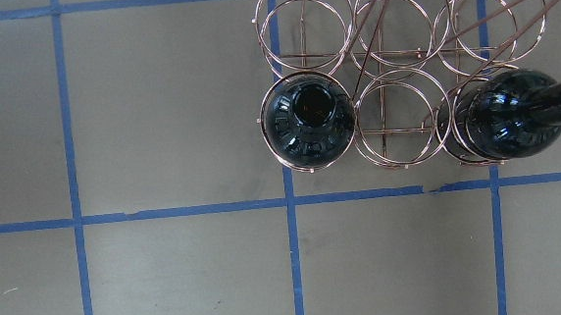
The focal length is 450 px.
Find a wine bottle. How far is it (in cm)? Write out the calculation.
Pixel: (515, 115)
Endpoints: (530, 71), (530, 155)
Apparent size = 155 - 71 = 84 px
Physical size ≈ 6.6 cm
Depth = focal length × physical size / apparent size = 450 × 6.6 / 84 = 35.4 cm
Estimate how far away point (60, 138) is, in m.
0.514
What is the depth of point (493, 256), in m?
0.532
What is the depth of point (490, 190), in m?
0.528
